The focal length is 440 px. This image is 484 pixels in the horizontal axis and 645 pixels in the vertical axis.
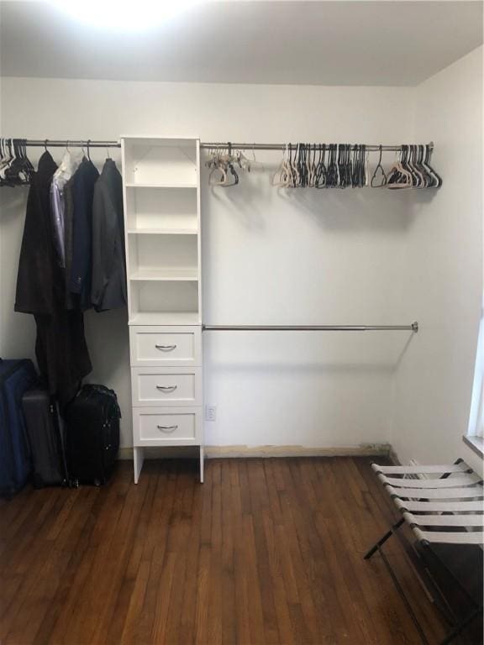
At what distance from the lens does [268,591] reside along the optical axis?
6.52 ft

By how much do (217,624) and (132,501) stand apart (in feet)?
3.19

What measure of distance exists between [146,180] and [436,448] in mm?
2286

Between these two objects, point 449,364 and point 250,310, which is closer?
point 449,364

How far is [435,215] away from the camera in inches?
96.9

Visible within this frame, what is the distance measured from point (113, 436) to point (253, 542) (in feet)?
3.74

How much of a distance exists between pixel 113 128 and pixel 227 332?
4.73ft

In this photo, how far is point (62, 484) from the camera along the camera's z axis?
273 cm

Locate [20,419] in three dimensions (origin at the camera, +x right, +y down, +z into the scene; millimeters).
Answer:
(-1323, 580, 2635)

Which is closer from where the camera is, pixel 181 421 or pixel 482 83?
pixel 482 83

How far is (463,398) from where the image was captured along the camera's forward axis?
7.05 ft

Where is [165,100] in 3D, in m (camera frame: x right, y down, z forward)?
(-0.46, -1.33, 2.64)

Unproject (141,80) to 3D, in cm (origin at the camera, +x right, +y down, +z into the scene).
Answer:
(-59, -142, 259)

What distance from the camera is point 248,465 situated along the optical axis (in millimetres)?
3018

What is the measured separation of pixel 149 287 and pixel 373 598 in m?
2.06

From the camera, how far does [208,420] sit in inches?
120

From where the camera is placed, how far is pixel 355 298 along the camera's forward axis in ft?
9.64

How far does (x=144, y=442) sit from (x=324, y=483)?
3.82 feet

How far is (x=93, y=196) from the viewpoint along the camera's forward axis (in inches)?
95.2

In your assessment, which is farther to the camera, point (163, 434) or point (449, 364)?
point (163, 434)

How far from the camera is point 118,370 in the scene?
2.98m
